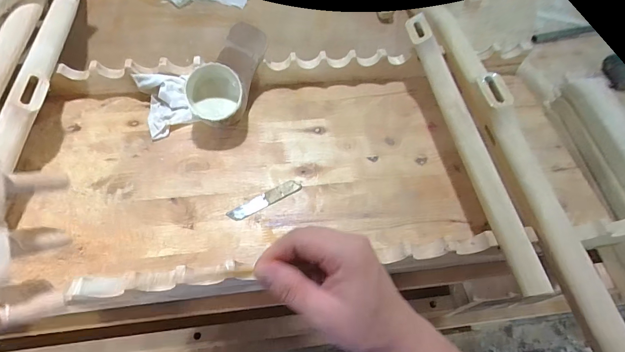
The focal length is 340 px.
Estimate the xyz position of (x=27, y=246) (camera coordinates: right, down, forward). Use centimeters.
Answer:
(-14.5, 3.6, 17.2)

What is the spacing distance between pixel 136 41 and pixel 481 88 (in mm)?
609

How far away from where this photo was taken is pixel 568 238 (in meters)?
0.360

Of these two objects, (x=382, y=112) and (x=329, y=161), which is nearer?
(x=329, y=161)

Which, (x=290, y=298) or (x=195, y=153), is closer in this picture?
(x=290, y=298)

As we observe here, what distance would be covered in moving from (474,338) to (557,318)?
0.143 m

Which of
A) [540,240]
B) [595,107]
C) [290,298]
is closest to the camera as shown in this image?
[290,298]

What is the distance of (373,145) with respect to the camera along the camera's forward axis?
0.503 meters

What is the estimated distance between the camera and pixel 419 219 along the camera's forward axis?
1.469 ft

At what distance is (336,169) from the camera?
0.480m

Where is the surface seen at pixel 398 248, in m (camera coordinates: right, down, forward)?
(0.097, 0.082, 0.382)

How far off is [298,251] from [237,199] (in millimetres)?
241

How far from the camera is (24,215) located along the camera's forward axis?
422 millimetres

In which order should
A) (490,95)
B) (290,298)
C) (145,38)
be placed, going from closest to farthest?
(290,298) < (490,95) < (145,38)

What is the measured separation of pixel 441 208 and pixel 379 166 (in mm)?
100

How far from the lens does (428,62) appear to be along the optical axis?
1.591ft

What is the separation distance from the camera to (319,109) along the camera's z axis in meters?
0.534

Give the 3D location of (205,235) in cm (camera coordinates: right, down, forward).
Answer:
(-13.4, 7.5, 42.4)

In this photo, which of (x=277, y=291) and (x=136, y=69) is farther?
(x=136, y=69)

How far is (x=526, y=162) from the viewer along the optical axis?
406mm

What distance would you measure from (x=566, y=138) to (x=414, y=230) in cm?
32.6

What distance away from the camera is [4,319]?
6.25 inches

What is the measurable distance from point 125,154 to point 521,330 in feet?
2.218
